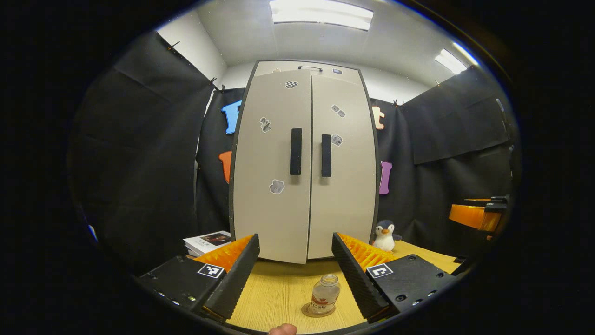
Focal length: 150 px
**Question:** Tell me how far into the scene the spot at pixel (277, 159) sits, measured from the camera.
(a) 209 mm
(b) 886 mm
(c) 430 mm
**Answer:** c

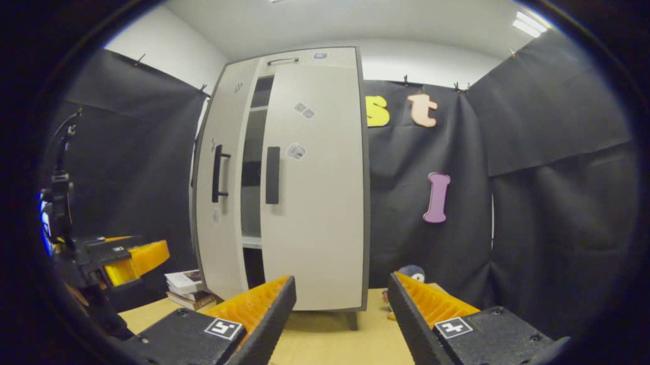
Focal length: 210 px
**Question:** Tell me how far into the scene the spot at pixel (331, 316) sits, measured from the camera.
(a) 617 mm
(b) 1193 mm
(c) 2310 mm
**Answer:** a

